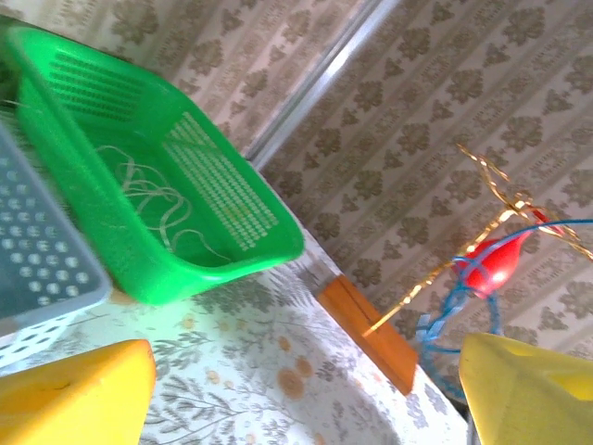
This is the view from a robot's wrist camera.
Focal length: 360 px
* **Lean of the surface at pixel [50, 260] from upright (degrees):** 4 deg
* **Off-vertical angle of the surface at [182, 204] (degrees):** 87 deg
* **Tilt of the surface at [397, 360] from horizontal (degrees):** 1 deg
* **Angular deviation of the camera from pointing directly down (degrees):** 68 deg
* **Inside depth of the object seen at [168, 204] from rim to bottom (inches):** 3.6 inches
